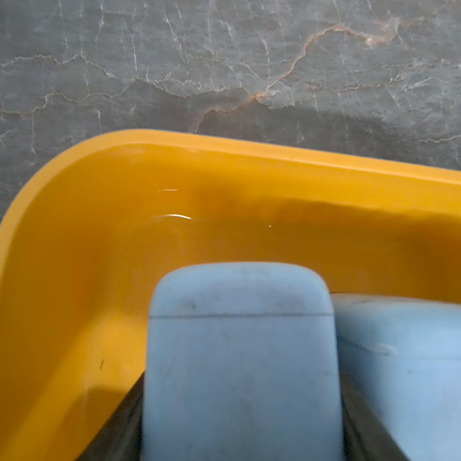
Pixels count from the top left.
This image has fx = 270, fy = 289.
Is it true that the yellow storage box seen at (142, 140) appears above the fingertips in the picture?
Yes.
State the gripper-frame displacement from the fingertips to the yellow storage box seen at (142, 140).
0.038 m to the left; 0.071 m up; 0.047 m forward.
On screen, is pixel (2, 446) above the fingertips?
No.
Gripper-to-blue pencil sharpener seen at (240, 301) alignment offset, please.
0.000 m to the right; 0.042 m up.
